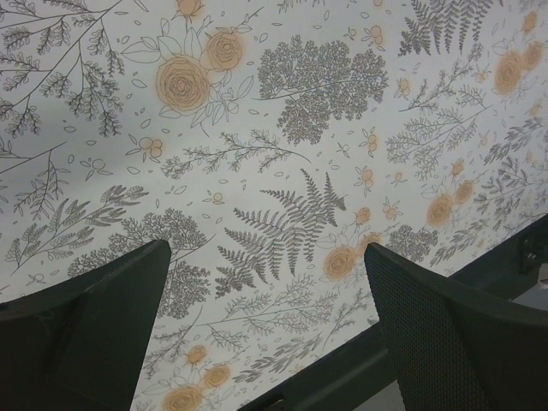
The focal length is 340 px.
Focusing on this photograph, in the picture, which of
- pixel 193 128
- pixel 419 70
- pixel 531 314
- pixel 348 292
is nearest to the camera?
pixel 531 314

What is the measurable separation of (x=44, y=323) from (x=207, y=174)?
8.43 inches

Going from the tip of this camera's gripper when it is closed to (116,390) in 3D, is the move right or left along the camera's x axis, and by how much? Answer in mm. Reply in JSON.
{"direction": "left", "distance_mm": 44}

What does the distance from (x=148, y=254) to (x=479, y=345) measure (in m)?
0.106

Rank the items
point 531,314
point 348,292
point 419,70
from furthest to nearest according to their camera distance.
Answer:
point 348,292 → point 419,70 → point 531,314

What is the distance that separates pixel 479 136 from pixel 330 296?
0.256 meters

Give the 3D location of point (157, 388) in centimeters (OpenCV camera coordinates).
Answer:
(-10.6, 17.4, 32.3)

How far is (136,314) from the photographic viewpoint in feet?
0.379

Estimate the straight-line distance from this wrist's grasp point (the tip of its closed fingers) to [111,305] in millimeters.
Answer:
69

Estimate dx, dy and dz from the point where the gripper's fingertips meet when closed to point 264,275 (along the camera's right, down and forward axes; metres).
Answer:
(-0.002, 0.047, 0.181)

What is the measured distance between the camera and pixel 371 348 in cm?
43.4

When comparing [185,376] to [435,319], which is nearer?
[435,319]

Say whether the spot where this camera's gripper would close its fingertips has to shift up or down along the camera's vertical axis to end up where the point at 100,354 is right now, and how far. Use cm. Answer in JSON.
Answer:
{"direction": "down", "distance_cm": 2.2}

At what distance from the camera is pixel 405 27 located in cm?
30.6

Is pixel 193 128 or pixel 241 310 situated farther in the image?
pixel 241 310

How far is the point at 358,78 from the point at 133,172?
211 millimetres

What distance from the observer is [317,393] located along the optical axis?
419 mm

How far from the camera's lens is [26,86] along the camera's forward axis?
0.212 metres

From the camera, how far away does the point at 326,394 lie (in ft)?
1.401

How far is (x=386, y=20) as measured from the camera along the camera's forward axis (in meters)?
0.296

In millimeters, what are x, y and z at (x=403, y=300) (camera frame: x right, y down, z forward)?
(43, 29, 106)

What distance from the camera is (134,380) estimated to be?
0.116 m

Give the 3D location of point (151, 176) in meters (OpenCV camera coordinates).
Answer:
(-0.089, -0.025, 0.260)

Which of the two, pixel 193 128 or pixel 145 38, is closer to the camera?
pixel 145 38

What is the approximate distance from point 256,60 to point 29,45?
151 millimetres

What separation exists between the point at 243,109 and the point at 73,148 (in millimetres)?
129

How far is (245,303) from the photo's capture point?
33.2 centimetres
